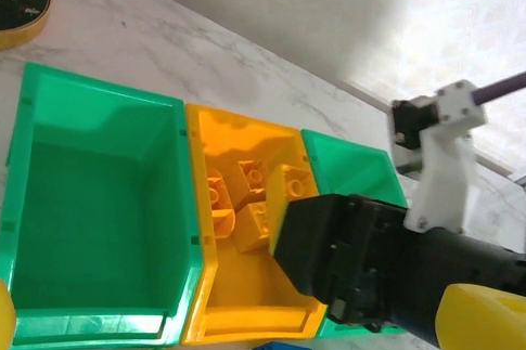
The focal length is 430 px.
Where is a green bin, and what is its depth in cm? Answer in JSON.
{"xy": [98, 258], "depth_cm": 32.2}
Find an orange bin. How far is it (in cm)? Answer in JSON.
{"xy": [273, 309], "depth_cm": 32.2}
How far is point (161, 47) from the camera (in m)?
0.490
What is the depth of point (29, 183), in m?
0.326
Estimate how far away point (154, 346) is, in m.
0.284
